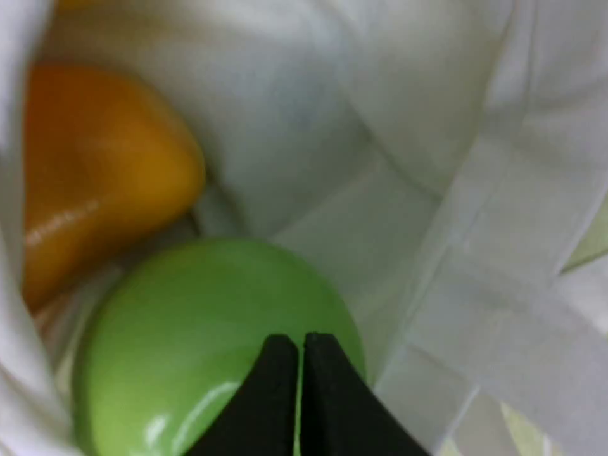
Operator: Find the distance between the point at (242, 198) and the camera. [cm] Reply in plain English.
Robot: Approximately 19.0 cm.
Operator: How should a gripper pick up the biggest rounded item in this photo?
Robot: Open wide, centre on its curved sides and close gently so it doesn't slip away.
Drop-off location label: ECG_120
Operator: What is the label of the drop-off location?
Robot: The drop-off location is labelled ECG_120.
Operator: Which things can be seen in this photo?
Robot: A green rounded object, an orange rounded object, pale fabric and black gripper tips
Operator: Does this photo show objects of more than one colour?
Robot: Yes, the objects come in different colours.
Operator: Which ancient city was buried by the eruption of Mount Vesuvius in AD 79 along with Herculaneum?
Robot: Pompeii
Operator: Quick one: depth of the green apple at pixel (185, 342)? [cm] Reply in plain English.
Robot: Looks like 13.1 cm.
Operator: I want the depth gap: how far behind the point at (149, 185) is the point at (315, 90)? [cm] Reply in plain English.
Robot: My estimate is 3.9 cm.
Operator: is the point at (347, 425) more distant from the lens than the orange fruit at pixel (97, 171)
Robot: Nope
